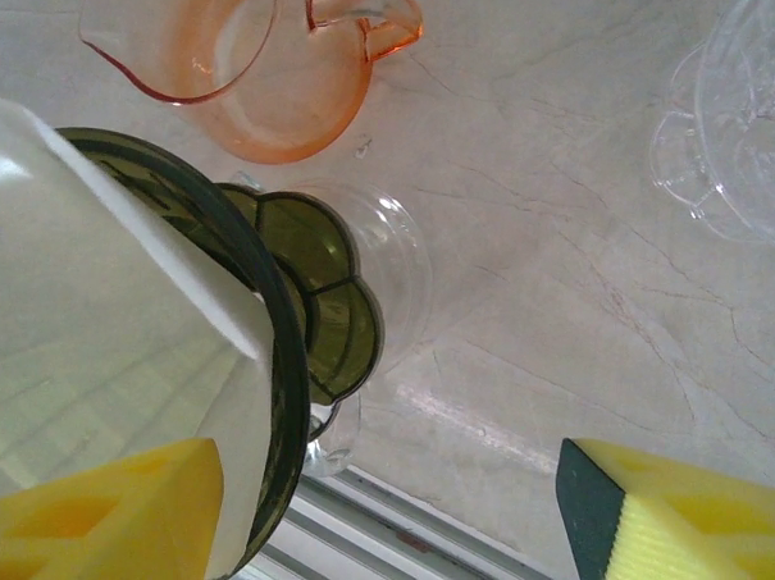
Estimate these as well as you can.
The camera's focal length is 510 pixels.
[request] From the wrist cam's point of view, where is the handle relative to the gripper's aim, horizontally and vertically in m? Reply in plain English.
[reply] 0.006 m left and 0.082 m up, then it's aligned.
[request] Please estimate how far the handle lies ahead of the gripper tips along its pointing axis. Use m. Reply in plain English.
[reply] Estimated 0.140 m.
